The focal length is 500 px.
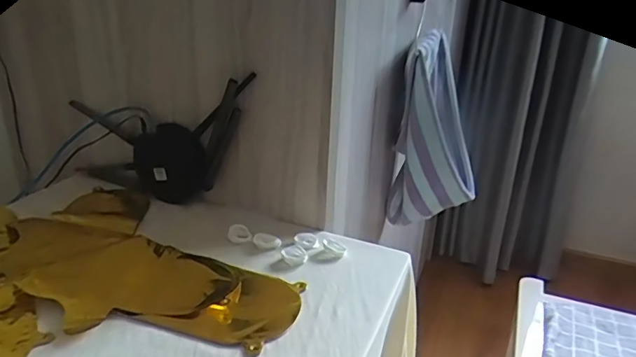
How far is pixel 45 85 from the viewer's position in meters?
0.80

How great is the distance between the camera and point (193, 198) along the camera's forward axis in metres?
0.74

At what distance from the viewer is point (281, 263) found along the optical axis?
616 millimetres

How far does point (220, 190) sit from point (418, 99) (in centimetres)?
36.7

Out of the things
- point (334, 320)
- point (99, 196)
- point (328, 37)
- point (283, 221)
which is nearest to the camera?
point (334, 320)

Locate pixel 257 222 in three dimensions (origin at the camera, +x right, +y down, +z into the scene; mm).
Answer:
(-87, 64, 725)

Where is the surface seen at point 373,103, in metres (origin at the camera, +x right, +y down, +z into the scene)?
(0.089, -0.120, 0.810)

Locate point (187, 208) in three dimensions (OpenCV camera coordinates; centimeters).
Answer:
(-19.0, 4.3, 73.4)

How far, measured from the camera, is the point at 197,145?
0.72m

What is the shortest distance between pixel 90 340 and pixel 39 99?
49.8cm

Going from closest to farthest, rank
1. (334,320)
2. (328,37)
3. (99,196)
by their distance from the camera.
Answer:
(334,320)
(328,37)
(99,196)

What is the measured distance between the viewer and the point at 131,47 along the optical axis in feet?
2.35

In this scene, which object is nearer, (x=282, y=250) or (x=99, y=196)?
(x=282, y=250)

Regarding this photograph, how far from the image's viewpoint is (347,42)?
645 millimetres

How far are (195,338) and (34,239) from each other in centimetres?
28.1

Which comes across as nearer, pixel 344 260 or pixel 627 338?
pixel 344 260

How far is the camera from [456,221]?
1.82 m

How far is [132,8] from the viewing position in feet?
2.26

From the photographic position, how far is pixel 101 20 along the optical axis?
715 mm

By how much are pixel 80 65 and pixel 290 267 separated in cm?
45.1

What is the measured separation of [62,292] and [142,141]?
27.1cm

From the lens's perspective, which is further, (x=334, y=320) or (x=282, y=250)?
(x=282, y=250)

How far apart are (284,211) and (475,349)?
4.195ft
